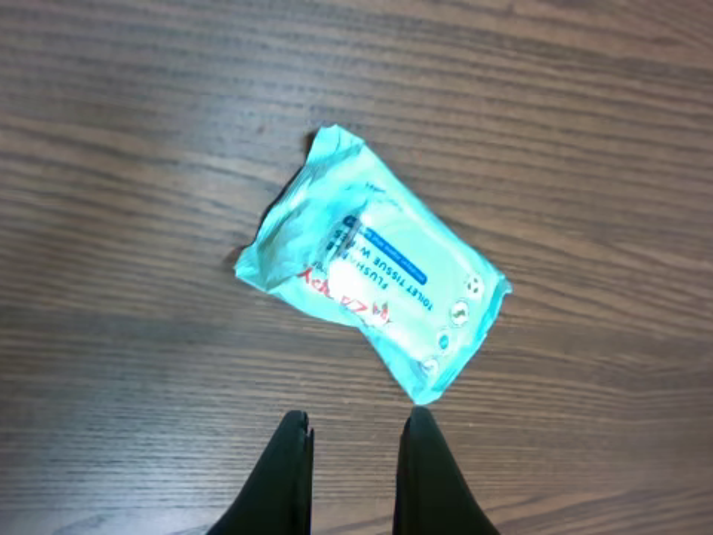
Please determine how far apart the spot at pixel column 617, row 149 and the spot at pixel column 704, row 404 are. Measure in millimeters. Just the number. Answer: 206
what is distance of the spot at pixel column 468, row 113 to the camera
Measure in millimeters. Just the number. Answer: 242
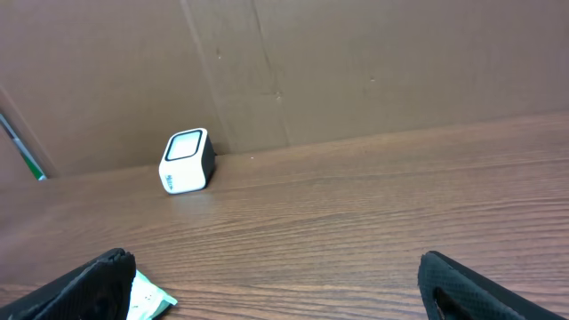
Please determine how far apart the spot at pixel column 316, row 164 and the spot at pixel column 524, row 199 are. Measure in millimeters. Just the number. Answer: 309
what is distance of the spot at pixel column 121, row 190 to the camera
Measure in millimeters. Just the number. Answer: 659
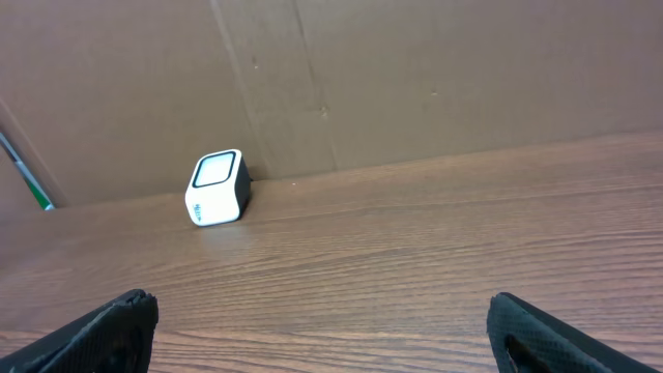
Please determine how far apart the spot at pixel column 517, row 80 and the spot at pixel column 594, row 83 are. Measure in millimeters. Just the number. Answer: 110
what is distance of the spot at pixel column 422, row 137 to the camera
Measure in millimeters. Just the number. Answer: 604
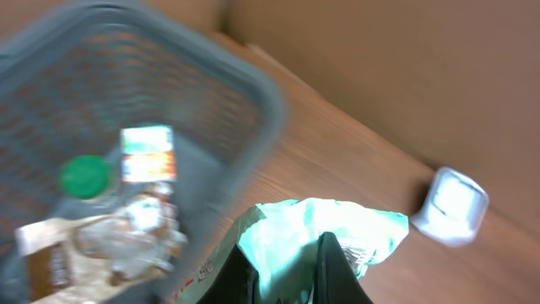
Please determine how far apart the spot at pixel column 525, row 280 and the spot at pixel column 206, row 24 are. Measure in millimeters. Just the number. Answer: 967
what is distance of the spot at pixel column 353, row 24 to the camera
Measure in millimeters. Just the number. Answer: 543
